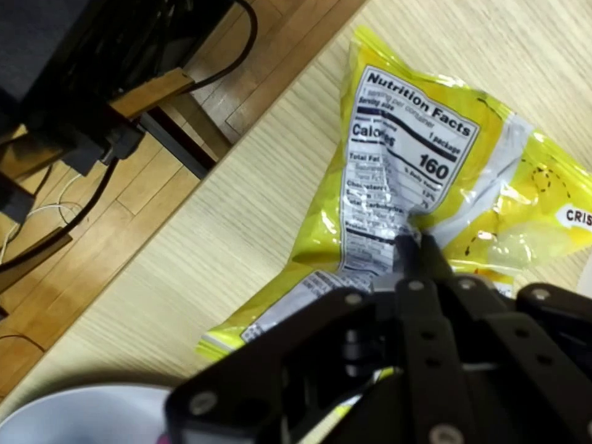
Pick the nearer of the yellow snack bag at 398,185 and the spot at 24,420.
the yellow snack bag at 398,185

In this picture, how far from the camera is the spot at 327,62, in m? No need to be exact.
0.23 m

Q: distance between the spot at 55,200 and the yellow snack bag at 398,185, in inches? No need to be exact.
43 in

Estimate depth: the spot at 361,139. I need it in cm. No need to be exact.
17 cm

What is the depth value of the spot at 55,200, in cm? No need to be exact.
109 cm

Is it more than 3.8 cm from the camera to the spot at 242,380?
yes

